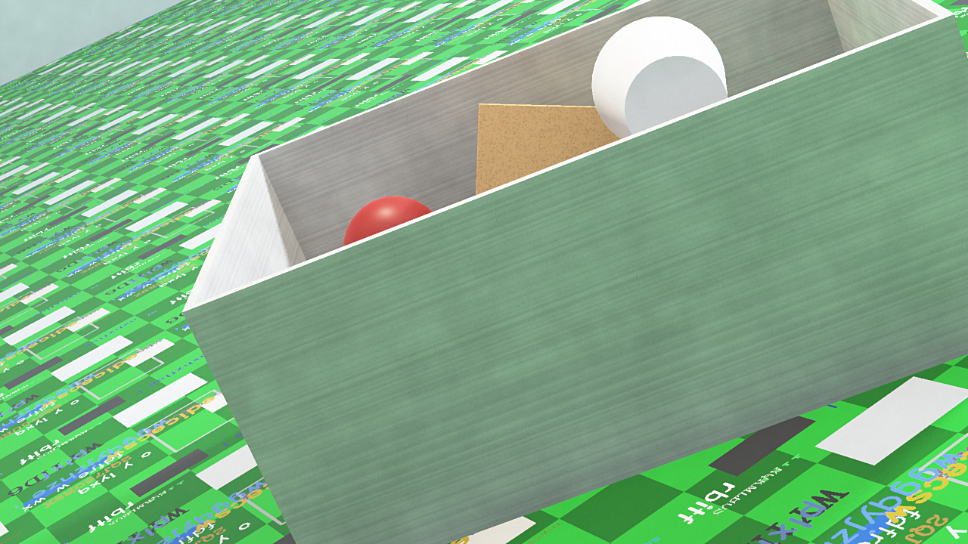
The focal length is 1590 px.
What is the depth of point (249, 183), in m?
1.010
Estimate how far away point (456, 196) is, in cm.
107.7
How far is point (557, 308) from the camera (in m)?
0.792
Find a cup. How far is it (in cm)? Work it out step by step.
Location: (656, 75)
Edges: (593, 93), (715, 46)
Apparent size = sqrt((715 - 593)^2 + (93 - 46)^2) = 131 px
Actual size ≈ 7.3 cm
Distance = focal length * actual size / apparent size = 1590 * 7.3 / 131 = 88.6 cm
